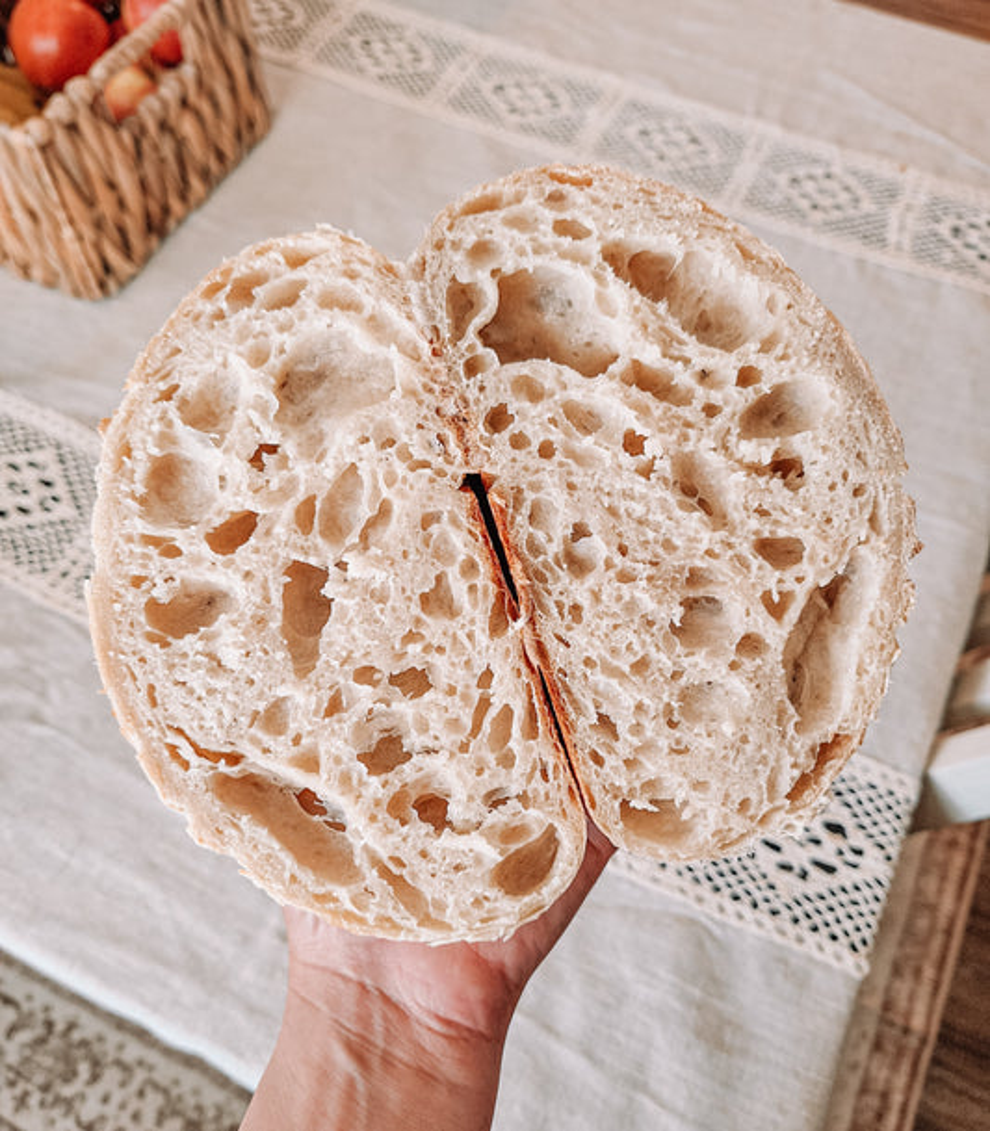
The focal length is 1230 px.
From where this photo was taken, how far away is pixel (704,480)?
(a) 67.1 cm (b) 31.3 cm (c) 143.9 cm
(b)
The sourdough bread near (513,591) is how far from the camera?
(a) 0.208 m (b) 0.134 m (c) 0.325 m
(c)
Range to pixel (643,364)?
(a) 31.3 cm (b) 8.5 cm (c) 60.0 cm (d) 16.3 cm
(a)
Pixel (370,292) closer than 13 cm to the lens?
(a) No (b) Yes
(a)
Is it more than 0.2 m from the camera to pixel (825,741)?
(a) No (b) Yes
(b)
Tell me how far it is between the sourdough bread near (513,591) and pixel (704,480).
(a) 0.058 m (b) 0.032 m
(a)
